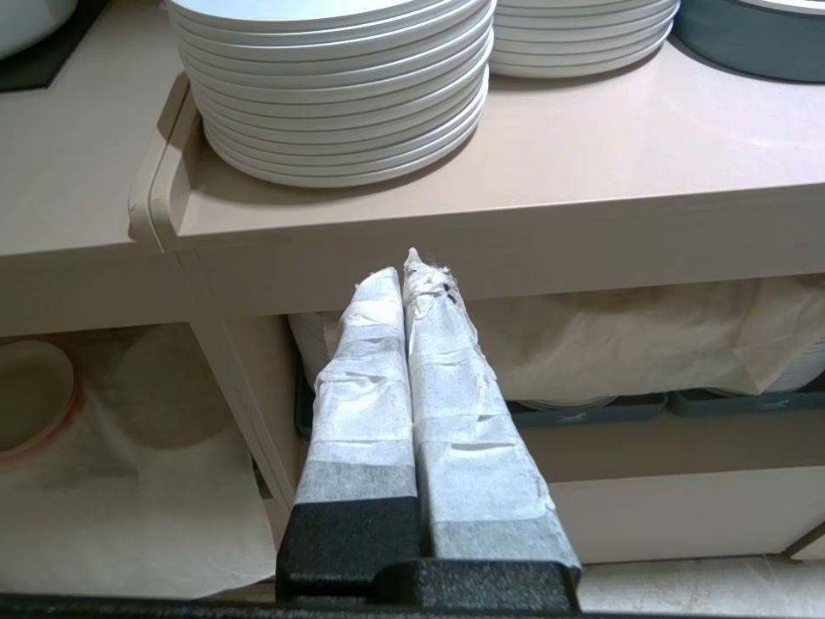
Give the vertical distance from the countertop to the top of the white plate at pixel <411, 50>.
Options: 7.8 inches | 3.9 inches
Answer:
3.9 inches
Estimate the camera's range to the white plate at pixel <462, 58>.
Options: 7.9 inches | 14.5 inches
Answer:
14.5 inches
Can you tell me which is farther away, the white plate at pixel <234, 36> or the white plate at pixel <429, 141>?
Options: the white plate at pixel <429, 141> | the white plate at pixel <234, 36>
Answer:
the white plate at pixel <429, 141>
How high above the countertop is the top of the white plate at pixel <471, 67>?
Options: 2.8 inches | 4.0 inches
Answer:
2.8 inches
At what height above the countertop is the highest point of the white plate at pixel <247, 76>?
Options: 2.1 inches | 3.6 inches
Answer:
3.6 inches
